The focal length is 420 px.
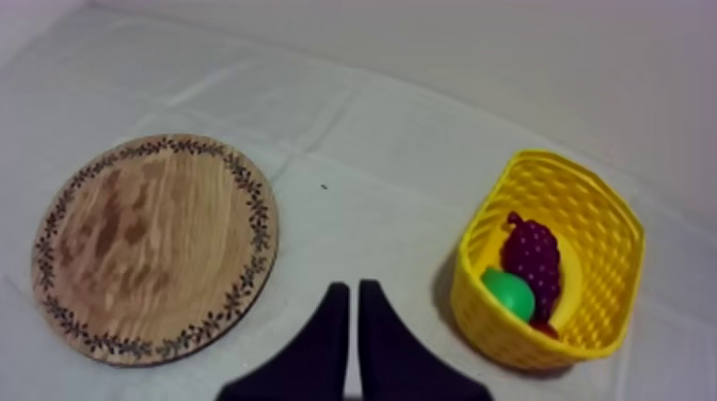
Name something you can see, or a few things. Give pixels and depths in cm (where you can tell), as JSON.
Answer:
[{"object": "green toy fruit", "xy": [509, 294]}, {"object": "wooden board", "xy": [155, 245], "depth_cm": 40.3}, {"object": "yellow basket", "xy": [532, 346], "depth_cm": 29.9}]

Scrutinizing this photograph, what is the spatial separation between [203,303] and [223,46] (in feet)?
1.494

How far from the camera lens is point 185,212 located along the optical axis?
1.419ft

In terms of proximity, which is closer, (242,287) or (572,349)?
(572,349)

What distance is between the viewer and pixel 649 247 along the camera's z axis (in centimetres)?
48.8

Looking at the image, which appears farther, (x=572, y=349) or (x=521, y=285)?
(x=521, y=285)

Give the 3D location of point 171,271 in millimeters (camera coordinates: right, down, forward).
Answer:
(-204, 71, 388)

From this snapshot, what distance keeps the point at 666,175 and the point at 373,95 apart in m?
0.490

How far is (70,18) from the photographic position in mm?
678

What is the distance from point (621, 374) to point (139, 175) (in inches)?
24.26

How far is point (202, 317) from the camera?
0.359 metres

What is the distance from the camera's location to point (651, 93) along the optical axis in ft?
1.577

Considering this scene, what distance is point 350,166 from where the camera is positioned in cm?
50.5

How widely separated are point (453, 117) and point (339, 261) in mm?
288

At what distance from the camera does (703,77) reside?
42.5 cm

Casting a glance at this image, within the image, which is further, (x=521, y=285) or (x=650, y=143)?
(x=650, y=143)

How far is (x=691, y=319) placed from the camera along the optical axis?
424 millimetres

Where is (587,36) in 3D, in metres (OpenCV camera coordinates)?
(0.294, -0.225, 0.474)
